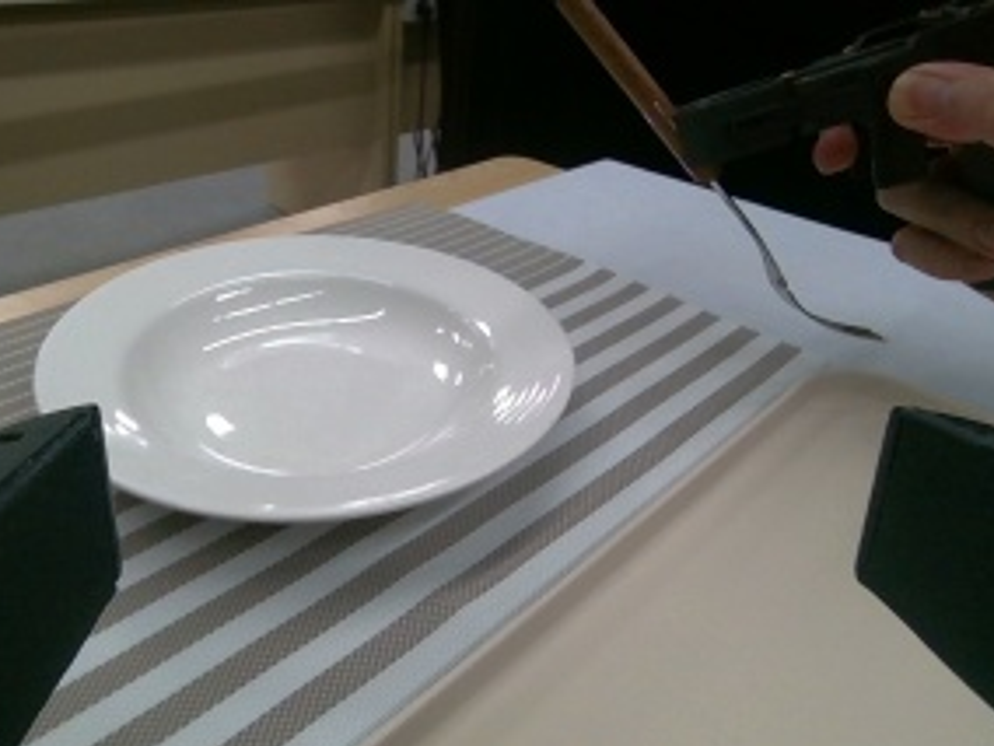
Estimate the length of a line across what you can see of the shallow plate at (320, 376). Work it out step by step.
Real size ≈ 20.3 cm
Edges: (36, 378), (572, 378)
Size in pixels = 572 - 36 = 536 px
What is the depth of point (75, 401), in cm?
27.8
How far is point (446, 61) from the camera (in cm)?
160.1
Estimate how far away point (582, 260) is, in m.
0.480
